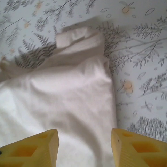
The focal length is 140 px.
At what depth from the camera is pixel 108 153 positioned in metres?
0.15

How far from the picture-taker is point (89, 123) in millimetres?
163

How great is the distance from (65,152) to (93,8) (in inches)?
7.93

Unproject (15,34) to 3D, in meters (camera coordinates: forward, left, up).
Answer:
(0.262, 0.132, 0.096)

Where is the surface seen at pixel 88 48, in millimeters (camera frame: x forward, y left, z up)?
(171, -6, 44)

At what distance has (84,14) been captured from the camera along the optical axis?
0.652 feet

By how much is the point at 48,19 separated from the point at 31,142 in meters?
0.21

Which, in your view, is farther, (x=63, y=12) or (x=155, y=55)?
(x=63, y=12)

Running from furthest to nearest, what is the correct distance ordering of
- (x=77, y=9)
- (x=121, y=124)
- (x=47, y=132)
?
(x=77, y=9)
(x=121, y=124)
(x=47, y=132)

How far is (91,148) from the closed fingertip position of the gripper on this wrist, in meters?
0.07

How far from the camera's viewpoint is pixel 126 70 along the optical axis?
0.579ft

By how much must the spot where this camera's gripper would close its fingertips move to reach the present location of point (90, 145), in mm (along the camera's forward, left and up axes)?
(62, -7, -36)

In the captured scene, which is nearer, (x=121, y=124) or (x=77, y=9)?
(x=121, y=124)

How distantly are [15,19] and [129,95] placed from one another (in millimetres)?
252

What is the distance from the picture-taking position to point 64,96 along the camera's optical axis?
6.83 inches

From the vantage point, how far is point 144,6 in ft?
0.54

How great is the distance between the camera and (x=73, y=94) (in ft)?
0.56

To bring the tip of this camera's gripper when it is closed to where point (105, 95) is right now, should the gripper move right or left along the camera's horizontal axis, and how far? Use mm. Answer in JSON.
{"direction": "right", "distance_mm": 25}

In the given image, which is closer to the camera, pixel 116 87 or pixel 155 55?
pixel 155 55

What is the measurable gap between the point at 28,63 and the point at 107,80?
0.536 ft

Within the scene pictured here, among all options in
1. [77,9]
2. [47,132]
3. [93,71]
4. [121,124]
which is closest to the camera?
[47,132]

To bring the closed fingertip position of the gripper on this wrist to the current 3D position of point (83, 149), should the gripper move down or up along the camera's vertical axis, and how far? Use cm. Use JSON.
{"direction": "down", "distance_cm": 4.1}

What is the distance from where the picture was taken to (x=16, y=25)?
260 millimetres

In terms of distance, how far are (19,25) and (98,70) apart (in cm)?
19.7

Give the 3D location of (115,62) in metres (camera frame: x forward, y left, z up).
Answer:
(0.182, -0.043, 0.029)

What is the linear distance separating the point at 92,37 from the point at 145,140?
133 millimetres

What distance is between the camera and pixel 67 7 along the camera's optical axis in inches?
8.30
